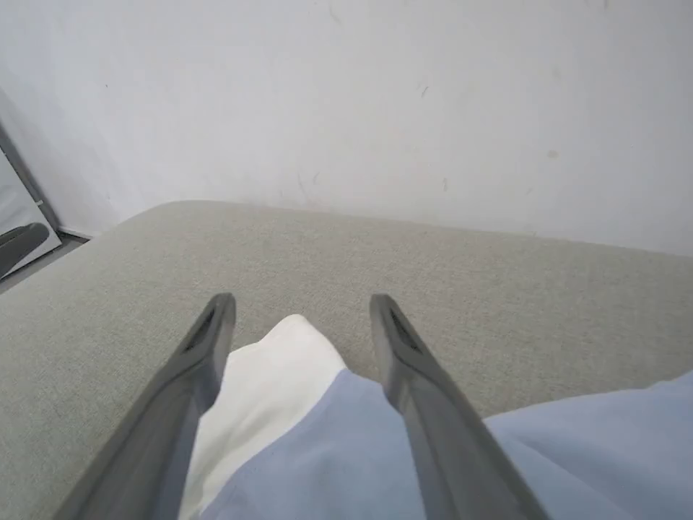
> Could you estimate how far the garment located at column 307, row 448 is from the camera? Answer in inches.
7.5 inches.
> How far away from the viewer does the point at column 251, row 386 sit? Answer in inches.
8.8 inches.
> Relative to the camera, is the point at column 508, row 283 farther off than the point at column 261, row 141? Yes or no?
No.
